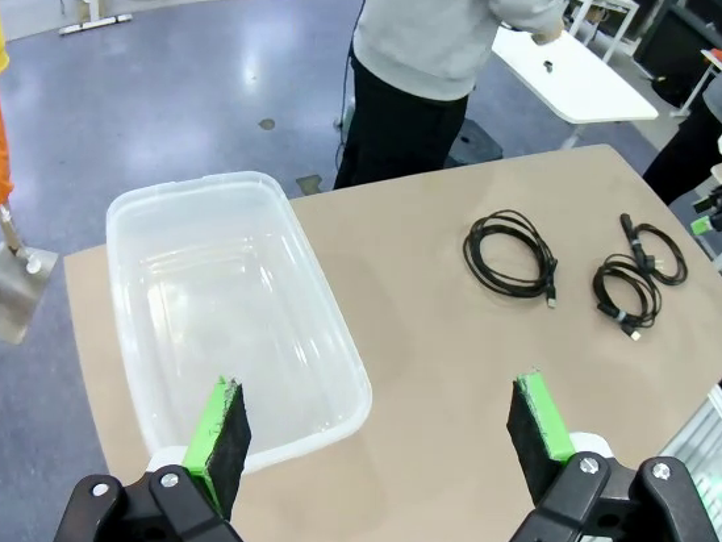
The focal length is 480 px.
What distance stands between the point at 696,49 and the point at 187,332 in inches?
174.93

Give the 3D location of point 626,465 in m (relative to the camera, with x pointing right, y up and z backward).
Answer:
(0.372, -0.276, -0.561)

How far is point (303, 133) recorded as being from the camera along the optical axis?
7.106 feet

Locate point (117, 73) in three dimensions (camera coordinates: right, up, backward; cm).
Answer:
(-129.4, 103.7, -214.5)

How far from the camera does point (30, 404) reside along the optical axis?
1.128 m

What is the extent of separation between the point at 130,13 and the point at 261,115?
1.415 meters

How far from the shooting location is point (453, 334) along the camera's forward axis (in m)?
0.629

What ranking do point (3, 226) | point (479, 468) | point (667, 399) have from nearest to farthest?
point (479, 468) < point (667, 399) < point (3, 226)

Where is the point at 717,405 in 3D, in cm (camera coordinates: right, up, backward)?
(81.5, -31.4, -84.7)

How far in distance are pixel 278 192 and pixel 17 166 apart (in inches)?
70.81

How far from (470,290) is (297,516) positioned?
1.294ft

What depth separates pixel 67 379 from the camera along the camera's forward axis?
3.962ft

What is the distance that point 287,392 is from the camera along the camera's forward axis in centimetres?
52.5

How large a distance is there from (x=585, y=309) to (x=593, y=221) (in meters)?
0.234

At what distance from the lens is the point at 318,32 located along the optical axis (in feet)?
9.179

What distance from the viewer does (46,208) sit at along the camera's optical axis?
157.0cm

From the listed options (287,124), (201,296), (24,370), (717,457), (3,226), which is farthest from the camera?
(287,124)

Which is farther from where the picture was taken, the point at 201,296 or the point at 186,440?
the point at 201,296

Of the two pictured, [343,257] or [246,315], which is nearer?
[246,315]

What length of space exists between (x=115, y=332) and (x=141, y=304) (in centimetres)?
4.8

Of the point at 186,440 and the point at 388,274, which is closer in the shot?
the point at 186,440

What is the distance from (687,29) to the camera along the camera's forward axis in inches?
120.26

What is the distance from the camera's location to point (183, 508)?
3.38 inches
